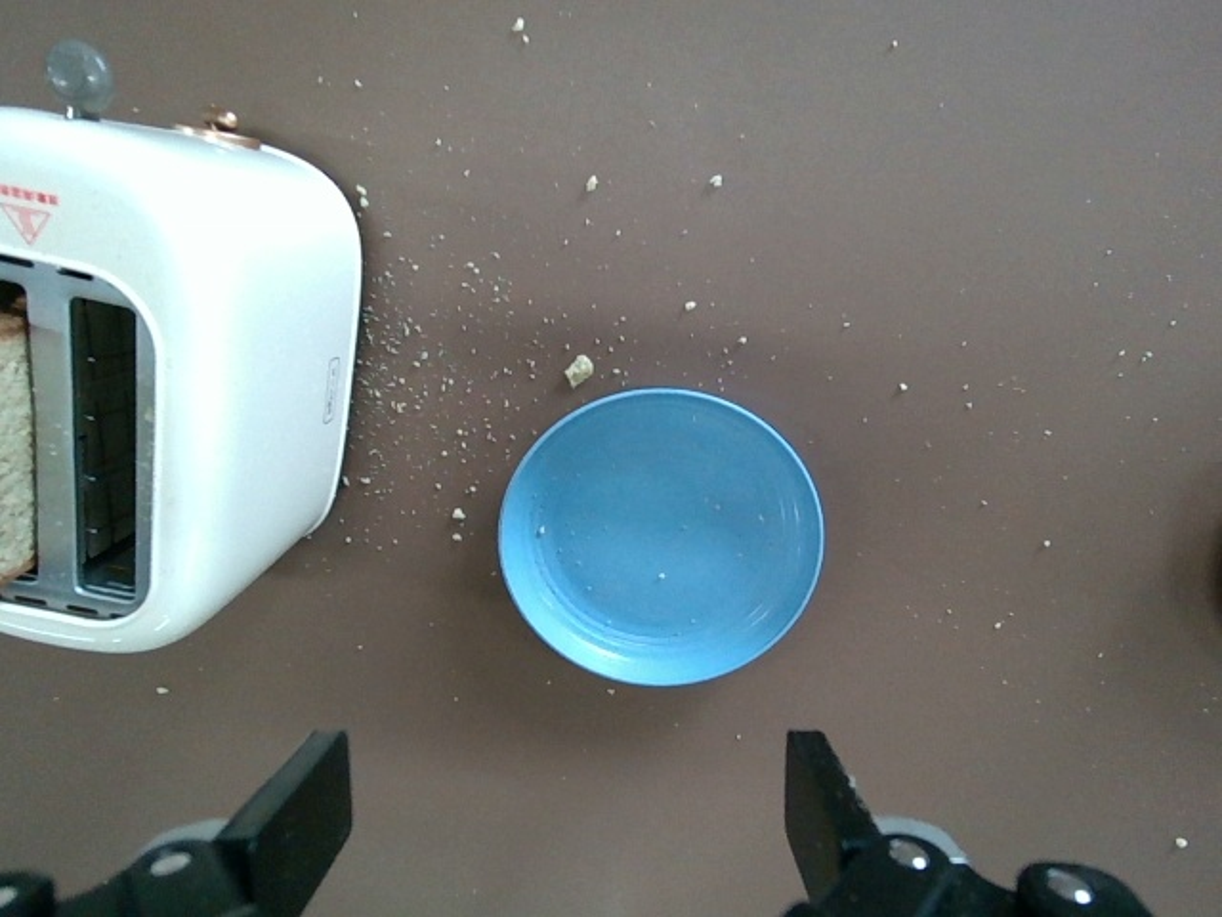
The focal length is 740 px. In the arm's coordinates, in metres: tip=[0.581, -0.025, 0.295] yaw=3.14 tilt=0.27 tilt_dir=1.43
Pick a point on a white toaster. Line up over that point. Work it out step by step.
White toaster: pixel (184, 262)
Spot straight below the gripper: (616, 408)
Error right in the picture ≈ -0.152 m
Error up in the picture ≈ 0.096 m
Picture right, in the arm's axes = (cos(yaw), sin(yaw)) = (cos(3.14), sin(3.14)) = (-1.000, 0.002)
Picture up, in the arm's axes = (-sin(yaw), cos(yaw)) = (-0.002, -1.000)
Move = error right · picture right + error up · picture up = -0.152 · (-1.000, 0.002) + 0.096 · (-0.002, -1.000) = (0.152, -0.096) m
New position = tip + move = (0.581, -0.025) + (0.152, -0.096) = (0.733, -0.121) m
Distance to move = √(0.152² + (-0.096)²) = 0.180 m
Lined up to begin with (within 0.02 m)? 0.180 ≥ 0.02, so no
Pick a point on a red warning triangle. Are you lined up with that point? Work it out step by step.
Red warning triangle: pixel (27, 220)
Spot straight below the gripper: (616, 408)
Error right in the picture ≈ -0.203 m
Error up in the picture ≈ 0.112 m
Picture right, in the arm's axes = (cos(yaw), sin(yaw)) = (cos(3.14), sin(3.14)) = (-1.000, 0.002)
Picture up, in the arm's axes = (-sin(yaw), cos(yaw)) = (-0.002, -1.000)
Move = error right · picture right + error up · picture up = -0.203 · (-1.000, 0.002) + 0.112 · (-0.002, -1.000) = (0.203, -0.112) m
New position = tip + move = (0.581, -0.025) + (0.203, -0.112) = (0.784, -0.137) m
Distance to move = √(0.203² + (-0.112)²) = 0.232 m
Lined up (within 0.02 m)? 0.232 ≥ 0.02, so no
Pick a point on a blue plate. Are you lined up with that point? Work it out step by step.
Blue plate: pixel (663, 516)
Spot straight below the gripper: (616, 408)
Error right in the picture ≈ 0.027 m
Error up in the picture ≈ -0.075 m
Picture right, in the arm's axes = (cos(yaw), sin(yaw)) = (cos(3.14), sin(3.14)) = (-1.000, 0.002)
Picture up, in the arm's axes = (-sin(yaw), cos(yaw)) = (-0.002, -1.000)
Move = error right · picture right + error up · picture up = 0.027 · (-1.000, 0.002) + (-0.075) · (-0.002, -1.000) = (-0.027, 0.075) m
New position = tip + move = (0.581, -0.025) + (-0.027, 0.075) = (0.554, 0.050) m
Distance to move = √((-0.027)² + 0.075²) = 0.080 m
Lined up (within 0.02 m)? 0.080 ≥ 0.02, so no
